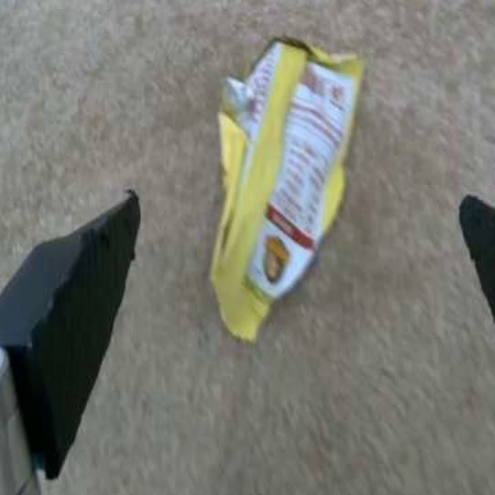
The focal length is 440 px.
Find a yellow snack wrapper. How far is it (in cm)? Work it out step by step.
Position in the image: (285, 119)
Opposite edges: (224, 183), (340, 201)
Size in the image = sqrt((340 - 224)^2 + (201 - 183)^2) = 117 px
Physical size ≈ 5.4 cm
Depth = focal length * physical size / size in the image = 440 * 5.4 / 117 = 20.3 cm
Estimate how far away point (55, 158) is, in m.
0.226
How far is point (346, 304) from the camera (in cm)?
18.3
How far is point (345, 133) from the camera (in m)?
0.209
